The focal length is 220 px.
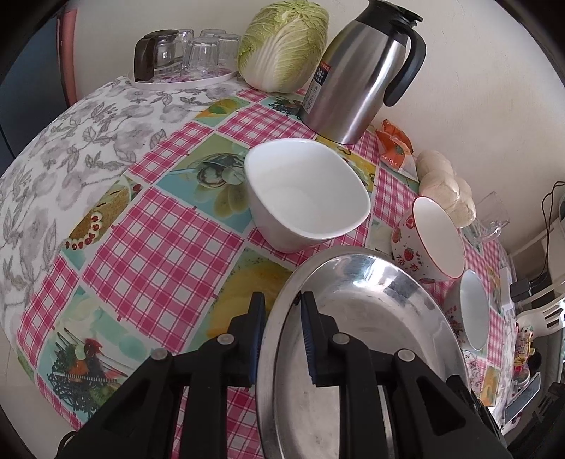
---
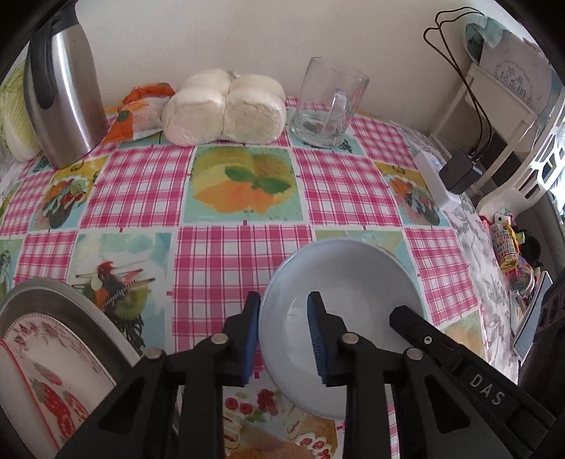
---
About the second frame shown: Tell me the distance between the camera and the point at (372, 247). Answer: 142 mm
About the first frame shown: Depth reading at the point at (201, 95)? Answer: 305 mm
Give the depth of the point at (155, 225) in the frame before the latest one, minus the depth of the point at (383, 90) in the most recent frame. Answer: -191 mm
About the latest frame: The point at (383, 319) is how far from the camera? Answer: 148 mm
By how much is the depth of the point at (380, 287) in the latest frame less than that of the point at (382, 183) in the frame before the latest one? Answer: 167 mm
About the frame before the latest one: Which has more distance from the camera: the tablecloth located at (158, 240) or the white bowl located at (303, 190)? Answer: The white bowl
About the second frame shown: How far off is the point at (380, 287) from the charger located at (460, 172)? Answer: 254 mm
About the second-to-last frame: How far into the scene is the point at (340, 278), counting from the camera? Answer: 159 mm
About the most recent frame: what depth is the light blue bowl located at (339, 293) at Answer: 157 mm
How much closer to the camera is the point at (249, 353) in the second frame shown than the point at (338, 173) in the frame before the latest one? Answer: 134 mm
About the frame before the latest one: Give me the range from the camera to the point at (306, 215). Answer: 236 mm
